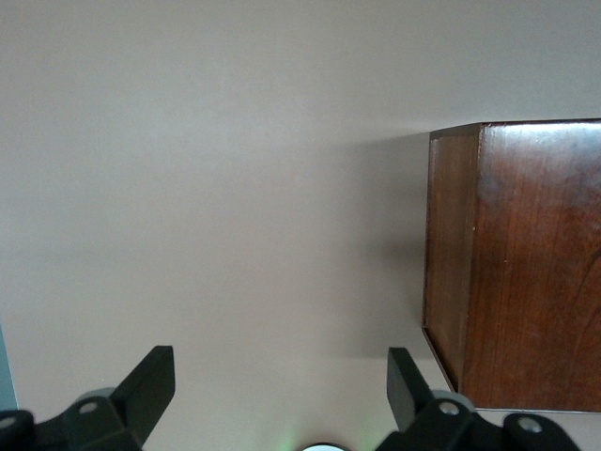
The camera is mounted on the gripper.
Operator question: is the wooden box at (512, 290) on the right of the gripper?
Yes

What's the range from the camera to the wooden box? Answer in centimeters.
41.0 cm

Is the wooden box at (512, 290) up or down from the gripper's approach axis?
Down

